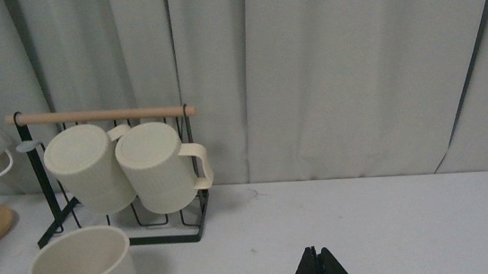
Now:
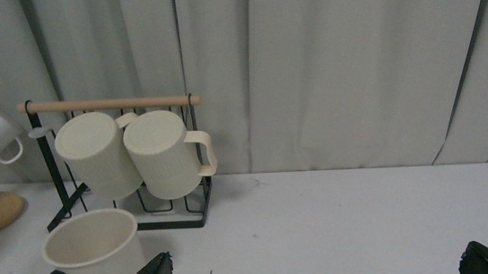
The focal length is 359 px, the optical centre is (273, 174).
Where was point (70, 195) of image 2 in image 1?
[62, 209]
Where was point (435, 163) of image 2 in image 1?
[438, 171]
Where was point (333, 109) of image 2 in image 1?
[333, 118]
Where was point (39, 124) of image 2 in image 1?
[29, 137]
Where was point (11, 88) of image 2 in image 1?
[0, 98]
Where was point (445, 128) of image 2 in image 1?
[448, 136]
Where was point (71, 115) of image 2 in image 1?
[62, 127]
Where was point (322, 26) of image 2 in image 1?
[321, 33]
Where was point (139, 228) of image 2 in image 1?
[133, 244]
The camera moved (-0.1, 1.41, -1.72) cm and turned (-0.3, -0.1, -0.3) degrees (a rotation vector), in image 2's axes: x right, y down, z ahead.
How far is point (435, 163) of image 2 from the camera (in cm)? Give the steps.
Match in image 1: (438, 171)
Lens distortion: small
Without the rotation = (438, 171) rotated by (0.3, 0.1, 0.3) degrees = (439, 170)
Shift in y = 170 - 163 = 7 px, too small to triangulate
Depth ≈ 67.0 cm
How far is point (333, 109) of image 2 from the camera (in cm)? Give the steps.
Match in image 1: (333, 118)
Lens distortion: small
Without the rotation = (333, 118) rotated by (0.3, 0.1, 0.3) degrees = (334, 116)
Shift in y = 116 - 109 = 7 px, too small to triangulate
Depth ≈ 58.2 cm
